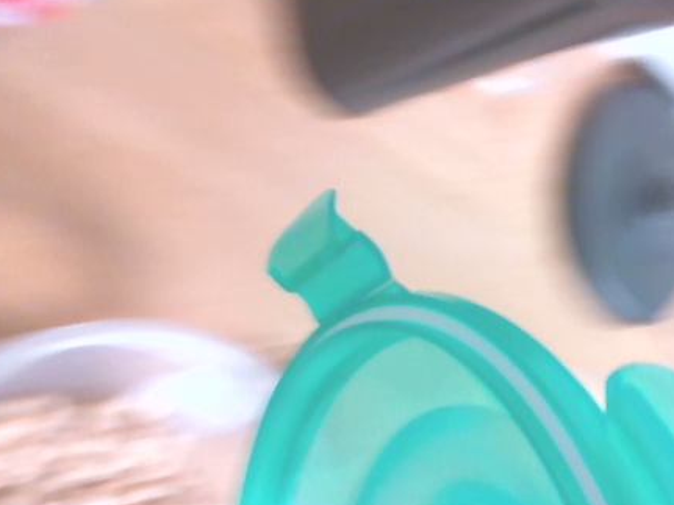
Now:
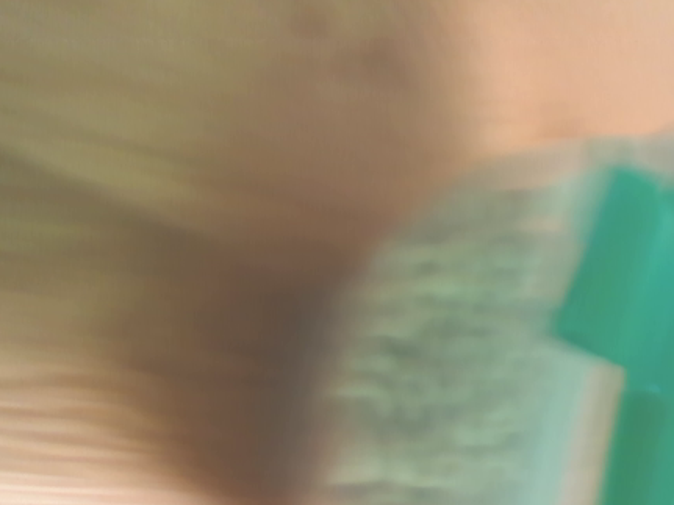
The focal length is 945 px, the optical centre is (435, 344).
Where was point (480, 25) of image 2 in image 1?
[82, 300]
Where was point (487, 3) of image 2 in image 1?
[87, 284]
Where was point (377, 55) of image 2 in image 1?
out of view
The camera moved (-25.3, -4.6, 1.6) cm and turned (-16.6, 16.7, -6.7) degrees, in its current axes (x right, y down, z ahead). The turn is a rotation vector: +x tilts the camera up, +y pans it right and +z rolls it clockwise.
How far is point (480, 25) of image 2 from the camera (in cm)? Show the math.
Same point in image 1: (82, 300)
Lens distortion: small
With the camera's turn undone = (82, 300) rotated by (16.6, -16.7, 6.7) degrees = (-297, -96)
Parallax in x = -297 - 480 = -777 px
Pixels from centre = -297 - 435 = -732 px
Depth = (focal length * move right - pixels from centre * move ahead) / parallax = (945 * (-25.3) - (-732) * 1.6) / (-777) = (-23908.5 - (-1171.2)) / (-777) = -22737.3 / (-777) = 29.3 cm
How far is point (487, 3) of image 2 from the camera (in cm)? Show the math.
Same point in image 1: (87, 284)
Lens distortion: small
With the camera's turn undone = (87, 284) rotated by (16.6, -16.7, 6.7) degrees = (-291, -116)
Parallax in x = -291 - 487 = -778 px
Pixels from centre = -291 - 435 = -726 px
Depth = (focal length * move right - pixels from centre * move ahead) / parallax = (945 * (-25.3) - (-726) * 1.6) / (-778) = (-23908.5 - (-1161.6)) / (-778) = -22746.9 / (-778) = 29.2 cm
